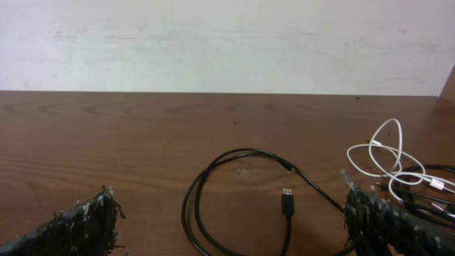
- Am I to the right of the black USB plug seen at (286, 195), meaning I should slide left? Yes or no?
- No.
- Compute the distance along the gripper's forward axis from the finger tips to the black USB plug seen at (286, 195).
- Approximately 17.3 cm.
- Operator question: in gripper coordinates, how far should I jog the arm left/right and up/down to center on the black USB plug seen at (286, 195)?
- Right: 8.2 cm, down: 14.2 cm.
